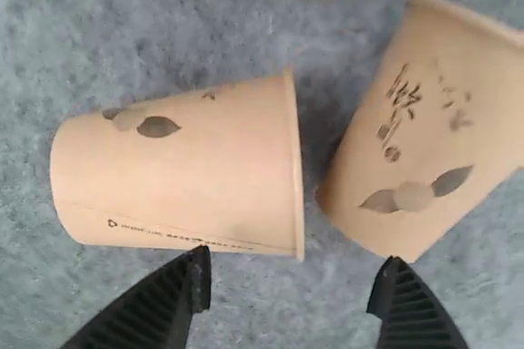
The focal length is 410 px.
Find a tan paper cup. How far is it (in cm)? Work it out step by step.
Position in the image: (431, 140)
Edges: (381, 255), (494, 22)
Size in pixels = sqrt((494 - 381)^2 + (255 - 22)^2) = 259 px
Physical size ≈ 8.8 cm
Distance from the camera = focal length * physical size / size in pixels = 410 * 8.8 / 259 = 13.9 cm
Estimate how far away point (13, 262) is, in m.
0.21
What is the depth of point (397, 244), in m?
0.16
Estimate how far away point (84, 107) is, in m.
0.18
